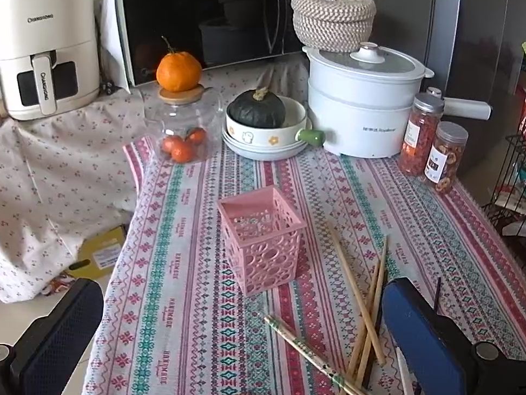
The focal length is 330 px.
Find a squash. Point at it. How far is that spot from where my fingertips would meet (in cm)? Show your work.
Where the fingertips would meet: at (245, 272), depth ≈ 13.1 cm
Squash: at (257, 107), depth ≈ 58.7 cm
Forward = object depth - fingertip depth = 58.7 - 13.1 = 45.6 cm
Right of the fingertips ≈ 2.0 cm
Down from the fingertips ≈ -17.5 cm
Straight-line distance = sqrt(forward^2 + right^2 + down^2) = sqrt(45.6^2 + 2.0^2 + (-17.5)^2) = 48.9 cm
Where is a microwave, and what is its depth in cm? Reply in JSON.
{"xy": [224, 8], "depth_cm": 65.5}
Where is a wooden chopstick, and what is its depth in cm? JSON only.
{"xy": [350, 278], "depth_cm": 39.7}
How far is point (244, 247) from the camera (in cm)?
33.0
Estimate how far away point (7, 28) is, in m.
0.481
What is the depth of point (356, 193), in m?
0.544
